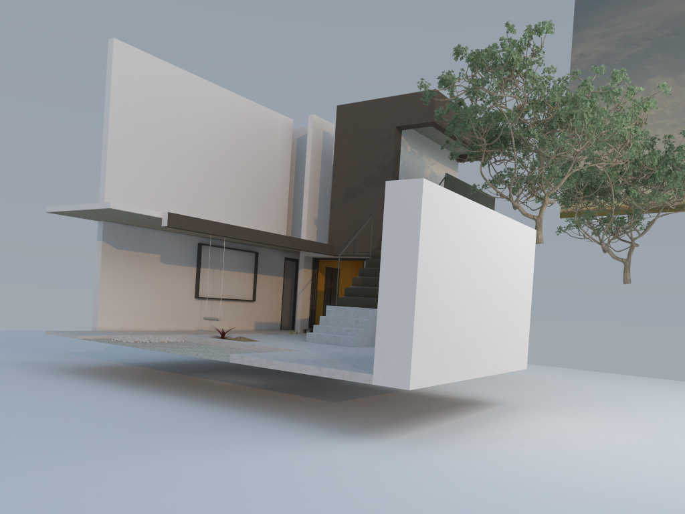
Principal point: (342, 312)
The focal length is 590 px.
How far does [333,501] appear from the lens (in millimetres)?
4651

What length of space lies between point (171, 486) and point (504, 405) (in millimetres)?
6716

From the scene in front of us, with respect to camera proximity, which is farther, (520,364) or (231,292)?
(231,292)

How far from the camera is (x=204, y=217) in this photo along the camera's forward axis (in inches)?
546

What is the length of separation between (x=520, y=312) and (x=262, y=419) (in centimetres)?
460

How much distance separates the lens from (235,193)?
14.6 metres

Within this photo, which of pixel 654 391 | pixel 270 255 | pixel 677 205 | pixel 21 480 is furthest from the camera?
pixel 677 205

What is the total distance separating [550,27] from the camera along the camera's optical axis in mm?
9593

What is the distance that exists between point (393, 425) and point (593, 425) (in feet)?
10.5

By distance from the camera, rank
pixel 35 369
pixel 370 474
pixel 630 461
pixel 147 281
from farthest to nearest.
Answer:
pixel 147 281
pixel 35 369
pixel 630 461
pixel 370 474

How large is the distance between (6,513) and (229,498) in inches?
59.6

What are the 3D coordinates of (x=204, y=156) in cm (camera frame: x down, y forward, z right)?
(-364, 1374, -321)

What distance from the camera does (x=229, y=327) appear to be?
580 inches

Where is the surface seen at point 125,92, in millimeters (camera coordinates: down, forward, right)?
(-4454, 11954, -4394)

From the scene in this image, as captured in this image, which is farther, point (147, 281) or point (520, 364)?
point (147, 281)

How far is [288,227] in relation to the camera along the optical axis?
1711 cm

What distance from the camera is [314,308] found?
16.1m

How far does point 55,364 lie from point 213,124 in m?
6.45

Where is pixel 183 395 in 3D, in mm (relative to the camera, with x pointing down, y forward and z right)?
(1260, 8971, -2413)

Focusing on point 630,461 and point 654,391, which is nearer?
point 630,461

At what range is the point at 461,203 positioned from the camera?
7408mm

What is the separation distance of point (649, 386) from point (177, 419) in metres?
12.0

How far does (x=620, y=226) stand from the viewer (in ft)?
52.7
